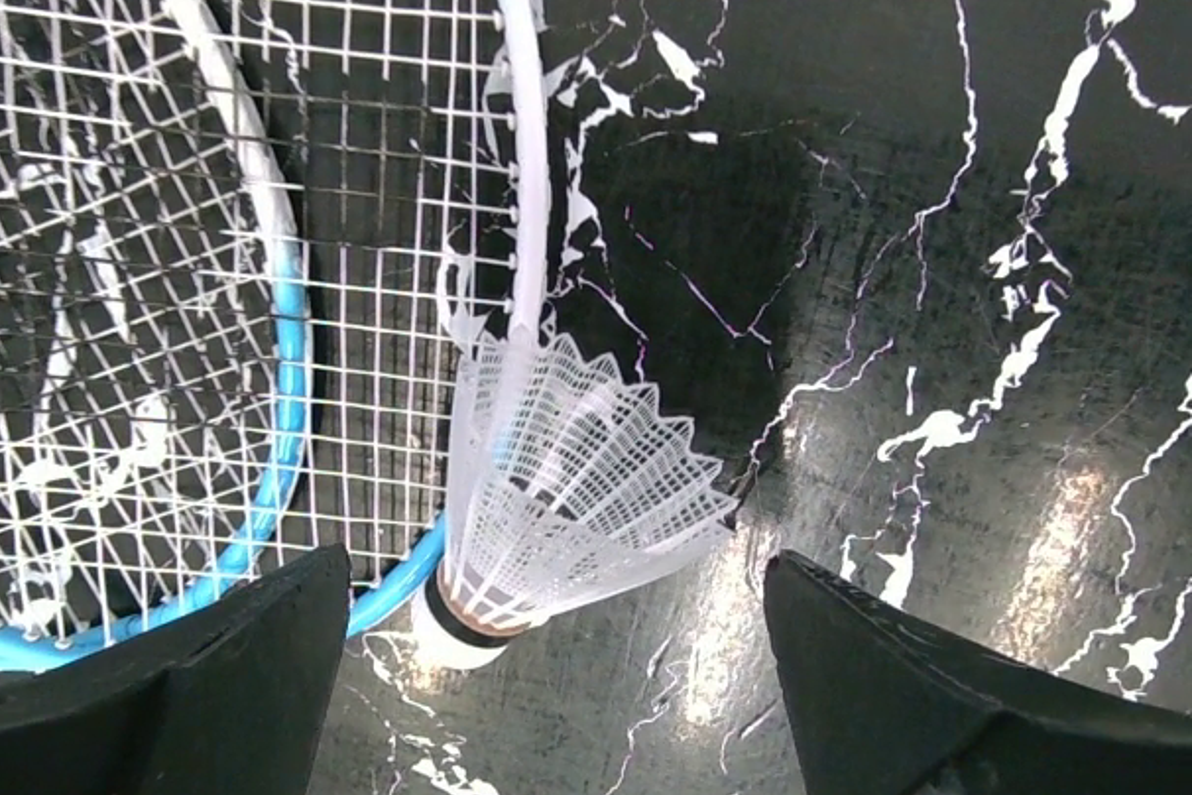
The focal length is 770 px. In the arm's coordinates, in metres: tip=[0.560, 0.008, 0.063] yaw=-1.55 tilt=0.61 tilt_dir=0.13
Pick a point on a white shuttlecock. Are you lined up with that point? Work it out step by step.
White shuttlecock: at (583, 496)
Going straight down, the gripper lands at: (570, 499)
Offset right in the picture ≈ 0.003 m
Offset up in the picture ≈ 0.000 m
Picture right, in the arm's axes = (cos(yaw), sin(yaw)) = (cos(-1.55), sin(-1.55)) = (0.021, -1.000)
Picture up, in the arm's axes = (-sin(yaw), cos(yaw)) = (1.000, 0.021)
Move = offset right · picture right + offset up · picture up = 0.003 · (0.021, -1.000) + 0.000 · (1.000, 0.021) = (0.000, -0.003) m
Goal = tip + move = (0.560, 0.008) + (0.000, -0.003) = (0.560, 0.005) m
Distance to move = √(0.000² + (-0.003)²) = 0.003 m
Lined up (within 0.02 m)? 0.003 < 0.02, so yes
